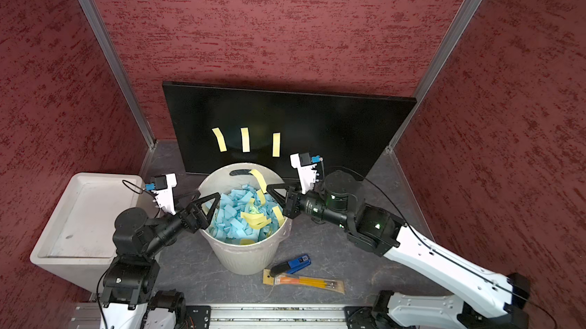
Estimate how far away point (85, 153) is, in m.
0.809
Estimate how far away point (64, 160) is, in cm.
71.9
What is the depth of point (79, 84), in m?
0.779
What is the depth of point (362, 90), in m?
1.050
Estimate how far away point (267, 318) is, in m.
0.770
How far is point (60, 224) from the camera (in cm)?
68.8
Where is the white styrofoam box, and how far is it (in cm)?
(75, 246), 65.3 cm
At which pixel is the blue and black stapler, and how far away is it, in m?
(293, 266), 0.866 m
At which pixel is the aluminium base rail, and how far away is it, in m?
(306, 320), 0.767 m
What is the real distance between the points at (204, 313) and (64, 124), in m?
0.687
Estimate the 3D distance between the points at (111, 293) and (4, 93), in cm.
49.5
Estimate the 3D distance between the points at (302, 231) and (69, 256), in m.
0.706
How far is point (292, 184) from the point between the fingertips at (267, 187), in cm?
7.9
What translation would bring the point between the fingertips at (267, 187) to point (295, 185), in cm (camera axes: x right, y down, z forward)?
6.2, -1.2, -5.6
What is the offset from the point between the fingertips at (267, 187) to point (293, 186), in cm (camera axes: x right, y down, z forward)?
5.6, -1.0, -6.3
